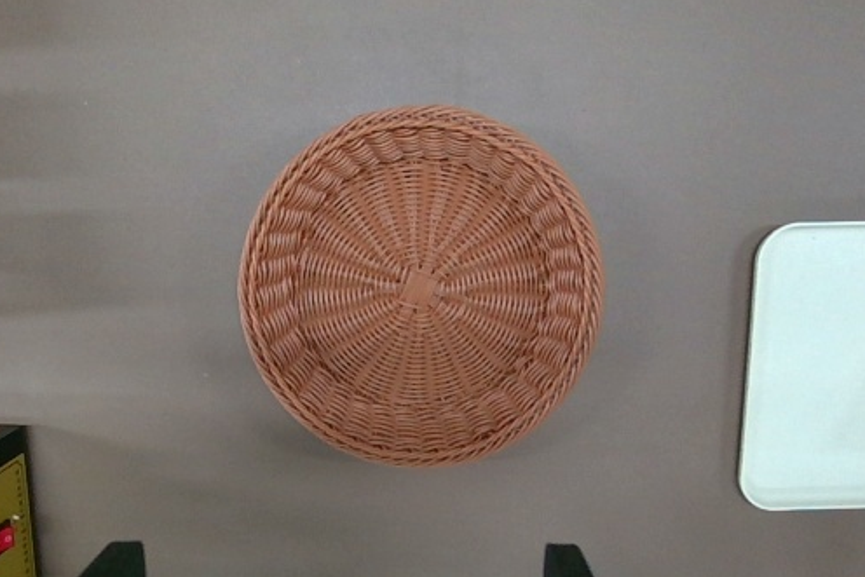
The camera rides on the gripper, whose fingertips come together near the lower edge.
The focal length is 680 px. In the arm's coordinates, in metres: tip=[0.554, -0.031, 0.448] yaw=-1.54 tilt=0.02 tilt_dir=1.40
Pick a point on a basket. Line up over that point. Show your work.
Basket: pixel (421, 285)
Where the gripper would land: (394, 316)
Error right in the picture ~ 0.024 m
Error up in the picture ~ 0.027 m
Picture right, in the arm's axes = (cos(yaw), sin(yaw)) = (cos(-1.54), sin(-1.54)) = (0.031, -1.000)
Picture up, in the arm's axes = (-sin(yaw), cos(yaw)) = (1.000, 0.031)
Move = error right * picture right + error up * picture up = 0.024 * (0.031, -1.000) + 0.027 * (1.000, 0.031) = (0.028, -0.023) m
New position = tip + move = (0.554, -0.031) + (0.028, -0.023) = (0.582, -0.054) m
Length of the move = sqrt(0.028**2 + (-0.023)**2) = 0.036 m
Already lined up (within 0.02 m)? 0.036 >= 0.02, so no
